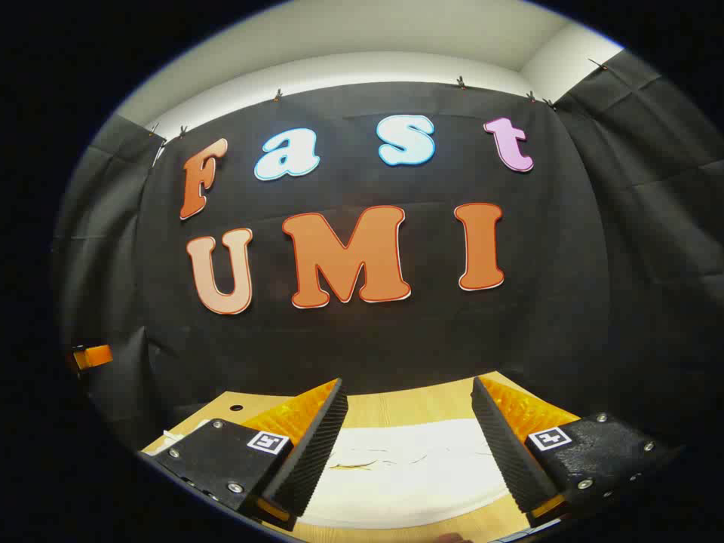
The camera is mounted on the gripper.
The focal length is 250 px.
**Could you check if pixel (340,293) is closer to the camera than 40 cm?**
nope

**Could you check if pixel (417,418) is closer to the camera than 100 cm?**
yep

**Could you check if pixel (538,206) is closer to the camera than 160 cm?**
yep

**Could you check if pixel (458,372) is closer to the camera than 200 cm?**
yep

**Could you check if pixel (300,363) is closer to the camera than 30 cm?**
nope

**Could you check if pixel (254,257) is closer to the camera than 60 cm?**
nope

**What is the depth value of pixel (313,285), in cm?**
71.8 cm

